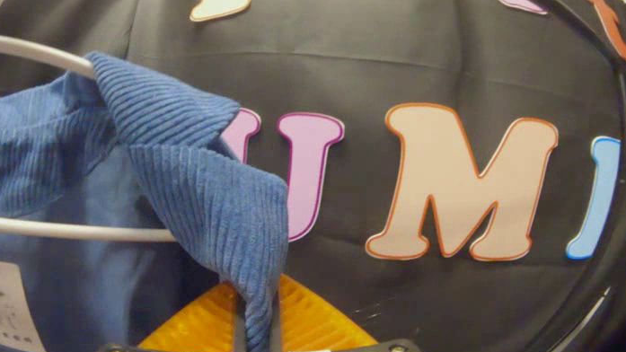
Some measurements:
Query: Tell me how far into the scene the spot at (424,187) sits, measured from the camera. Roughly is fine.
Result: Estimated at 0.48 m.
Query: Tell me how far into the scene the spot at (324,5) sits, measured from the camera. Roughly is fine.
Result: Estimated at 0.53 m.
Query: Tell me how far into the scene the spot at (368,349) sits, measured from the camera. Roughly is fine.
Result: Estimated at 0.07 m.
Query: Tell me how far into the scene the spot at (409,99) sits, measured from the camera. Roughly is fine.
Result: Estimated at 0.49 m.
Query: Tell me how far into the scene the spot at (267,226) sits, measured from the camera. Roughly is fine.
Result: Estimated at 0.12 m.
Query: Tell me how far into the scene the spot at (185,154) sits, measured from the camera. Roughly is fine.
Result: Estimated at 0.10 m.
Query: Estimate the true distance between the spot at (424,187) and the spot at (409,99). Roughly is fine.
Result: Roughly 0.18 m.
Query: What distance separates the spot at (313,330) from the camera? Roughly is fine.
Result: The spot at (313,330) sits about 0.09 m away.
